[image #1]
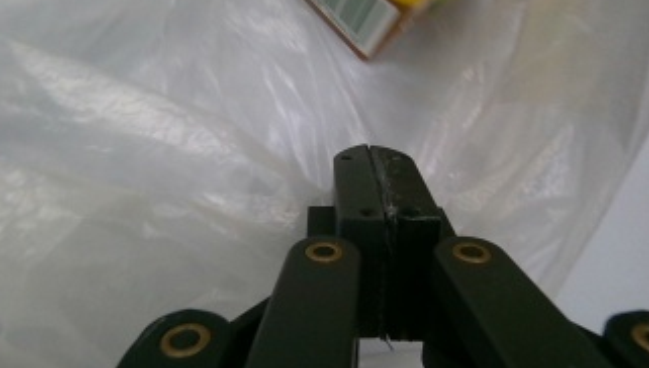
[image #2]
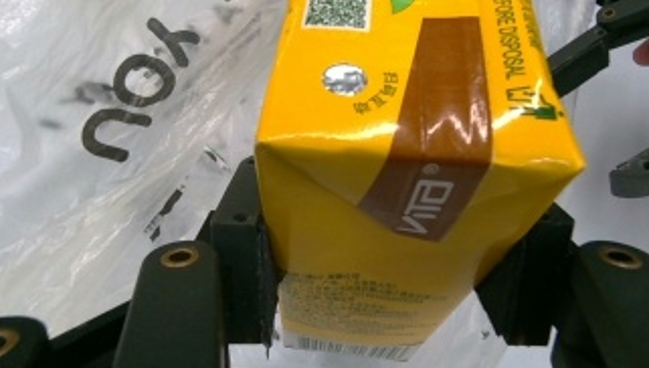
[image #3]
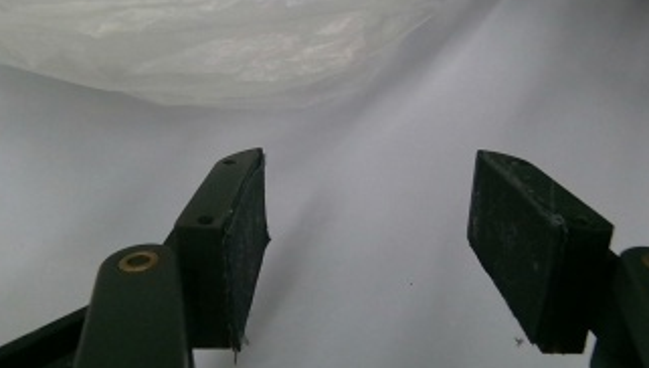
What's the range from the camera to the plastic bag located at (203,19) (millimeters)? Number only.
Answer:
181
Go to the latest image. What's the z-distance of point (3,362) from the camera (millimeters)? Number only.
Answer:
61
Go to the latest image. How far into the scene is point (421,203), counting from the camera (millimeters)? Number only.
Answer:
171
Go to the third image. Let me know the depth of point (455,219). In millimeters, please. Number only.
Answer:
171
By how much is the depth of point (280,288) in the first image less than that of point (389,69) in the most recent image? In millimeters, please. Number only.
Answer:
125
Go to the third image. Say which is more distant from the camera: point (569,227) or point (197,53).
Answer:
point (197,53)
